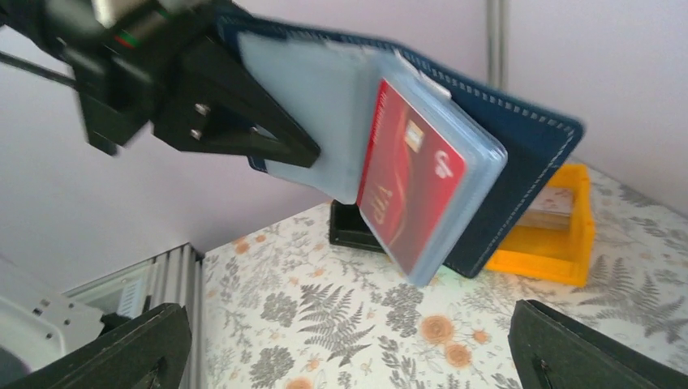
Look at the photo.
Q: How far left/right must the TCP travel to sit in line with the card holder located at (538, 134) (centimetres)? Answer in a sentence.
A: The lateral shift required before the jaws line up with the card holder located at (538, 134) is 6.2 centimeters right.
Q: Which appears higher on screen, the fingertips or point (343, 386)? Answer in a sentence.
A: In the image, the fingertips appear higher than point (343, 386).
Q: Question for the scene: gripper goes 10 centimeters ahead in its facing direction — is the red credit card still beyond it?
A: no
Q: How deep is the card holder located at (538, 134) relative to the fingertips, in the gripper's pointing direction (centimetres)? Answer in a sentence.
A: The gripper's remaining advance to be level with the card holder located at (538, 134) is 4.5 centimeters.
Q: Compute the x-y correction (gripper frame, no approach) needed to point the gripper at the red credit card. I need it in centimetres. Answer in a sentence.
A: To point right at the red credit card, I need to shift 2.4 centimeters right and 2.1 centimeters up.
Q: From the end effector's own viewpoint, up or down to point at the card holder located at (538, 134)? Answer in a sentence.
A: In the wrist camera frame, the gripper points at the card holder located at (538, 134) by going up.
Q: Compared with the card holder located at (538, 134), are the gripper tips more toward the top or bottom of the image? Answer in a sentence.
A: The gripper tips are closer to the bottom edge than the card holder located at (538, 134).
